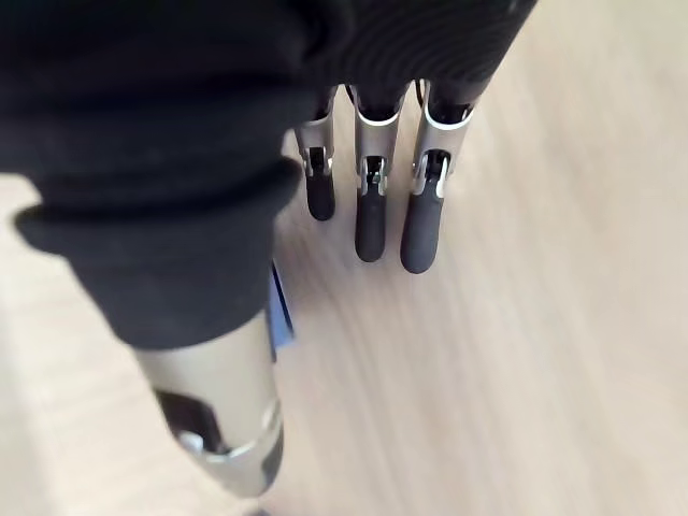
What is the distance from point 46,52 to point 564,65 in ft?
0.517

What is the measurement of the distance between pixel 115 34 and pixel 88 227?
2.4cm

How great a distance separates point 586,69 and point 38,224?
171 mm

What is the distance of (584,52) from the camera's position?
0.401ft

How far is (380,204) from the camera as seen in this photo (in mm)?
144

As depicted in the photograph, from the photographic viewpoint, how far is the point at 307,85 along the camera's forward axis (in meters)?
0.052

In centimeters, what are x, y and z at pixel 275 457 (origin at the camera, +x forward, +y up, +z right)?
(6.7, -3.9, -1.2)

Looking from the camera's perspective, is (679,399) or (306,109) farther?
(679,399)

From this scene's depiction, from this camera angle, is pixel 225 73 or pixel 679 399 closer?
pixel 225 73

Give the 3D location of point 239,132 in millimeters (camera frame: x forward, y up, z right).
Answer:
(43, 18, -12)

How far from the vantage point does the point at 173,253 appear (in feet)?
0.147

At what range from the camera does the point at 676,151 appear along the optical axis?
11.1cm

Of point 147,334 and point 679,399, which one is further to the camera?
point 679,399

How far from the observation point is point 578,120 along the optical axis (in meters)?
0.123

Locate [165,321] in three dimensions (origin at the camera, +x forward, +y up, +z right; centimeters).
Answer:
(5.1, -0.8, -2.6)

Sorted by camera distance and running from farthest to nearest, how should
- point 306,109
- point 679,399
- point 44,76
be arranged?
point 679,399 → point 306,109 → point 44,76

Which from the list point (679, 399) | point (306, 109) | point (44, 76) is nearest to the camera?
point (44, 76)

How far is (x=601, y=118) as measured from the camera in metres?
0.121

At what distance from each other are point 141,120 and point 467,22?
45mm

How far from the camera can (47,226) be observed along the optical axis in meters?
0.045

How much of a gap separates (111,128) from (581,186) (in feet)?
0.485

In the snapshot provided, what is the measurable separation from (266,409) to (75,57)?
54mm

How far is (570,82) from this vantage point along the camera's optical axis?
12.3cm
